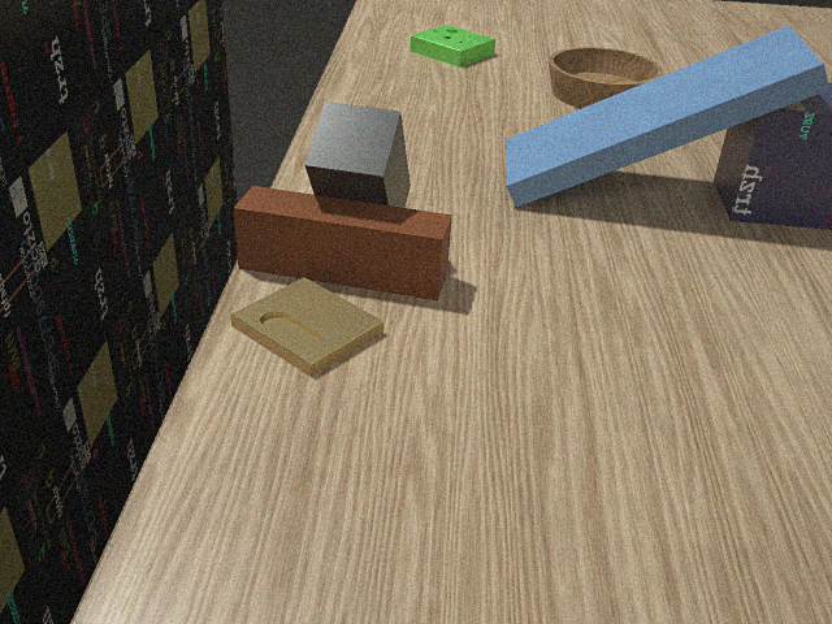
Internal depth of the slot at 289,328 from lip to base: 3 mm
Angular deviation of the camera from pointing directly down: 56°
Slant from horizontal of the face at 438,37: 1°
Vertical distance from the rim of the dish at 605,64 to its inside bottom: 23 mm
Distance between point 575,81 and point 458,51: 147 mm
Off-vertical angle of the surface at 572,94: 15°
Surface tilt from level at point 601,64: 76°
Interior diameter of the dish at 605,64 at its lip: 99 mm
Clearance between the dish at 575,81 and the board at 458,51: 89 mm
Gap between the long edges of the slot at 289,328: 17 mm
